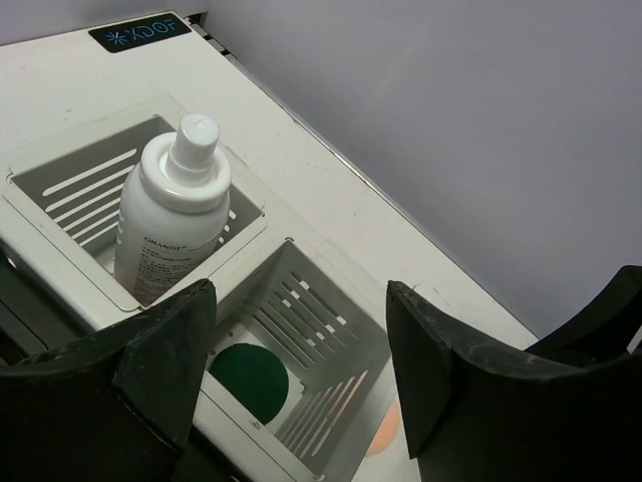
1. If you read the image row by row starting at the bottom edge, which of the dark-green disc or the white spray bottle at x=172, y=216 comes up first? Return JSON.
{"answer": "the dark-green disc"}
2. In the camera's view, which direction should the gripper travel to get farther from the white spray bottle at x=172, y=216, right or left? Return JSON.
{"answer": "right"}
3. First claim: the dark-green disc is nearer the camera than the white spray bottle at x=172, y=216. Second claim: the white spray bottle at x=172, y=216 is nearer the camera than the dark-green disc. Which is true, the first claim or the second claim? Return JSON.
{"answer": "the second claim"}
